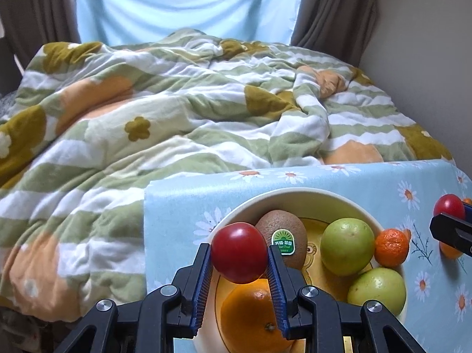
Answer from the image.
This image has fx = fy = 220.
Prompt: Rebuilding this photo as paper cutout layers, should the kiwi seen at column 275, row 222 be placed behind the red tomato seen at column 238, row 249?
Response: Yes.

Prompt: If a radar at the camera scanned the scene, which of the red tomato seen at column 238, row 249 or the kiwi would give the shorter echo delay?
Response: The red tomato.

